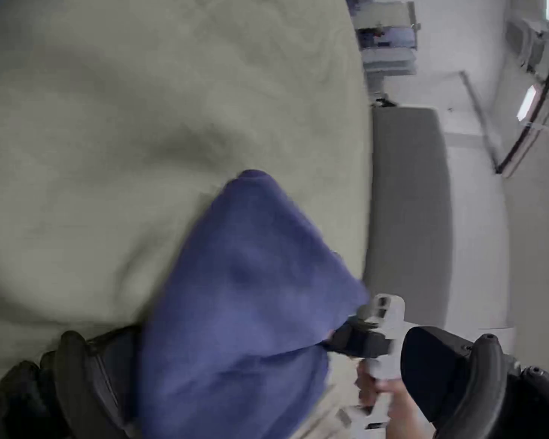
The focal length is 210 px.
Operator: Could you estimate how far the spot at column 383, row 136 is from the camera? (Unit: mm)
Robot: I'd say 1194mm.
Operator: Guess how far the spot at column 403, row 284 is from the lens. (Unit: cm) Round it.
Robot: About 90cm.
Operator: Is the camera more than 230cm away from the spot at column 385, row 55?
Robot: Yes
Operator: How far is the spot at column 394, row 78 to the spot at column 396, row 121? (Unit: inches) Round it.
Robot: Around 284in.
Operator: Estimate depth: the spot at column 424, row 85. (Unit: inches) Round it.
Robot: 215in, roughly.
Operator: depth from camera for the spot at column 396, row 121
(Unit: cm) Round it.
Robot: 118cm, roughly.
